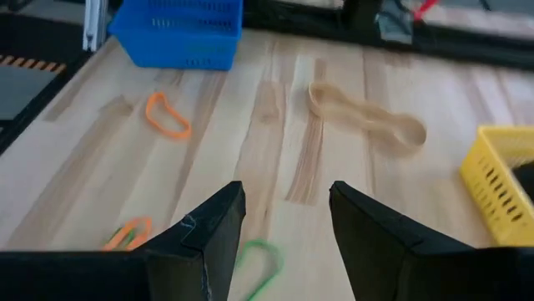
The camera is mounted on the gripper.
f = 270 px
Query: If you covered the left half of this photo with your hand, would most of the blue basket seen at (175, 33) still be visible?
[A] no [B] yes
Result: [A]
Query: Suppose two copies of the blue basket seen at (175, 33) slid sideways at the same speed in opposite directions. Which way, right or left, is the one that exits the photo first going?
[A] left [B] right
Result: [A]
